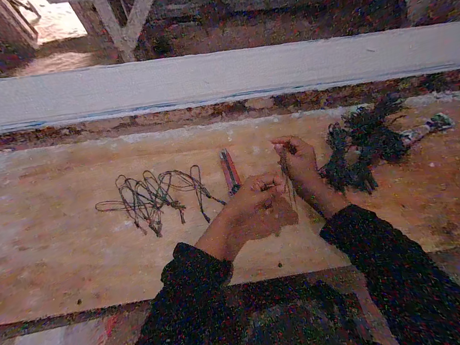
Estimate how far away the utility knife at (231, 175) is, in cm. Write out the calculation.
Edges: (223, 148), (236, 192)
True span across the view ≈ 10.3 cm
Span in pixels = √((236 − 223)² + (192 − 148)²) = 46 px
Focal length ≈ 210 px
Depth = focal length × true span / span in pixels = 210 × 10.3 / 46 = 47.0 cm
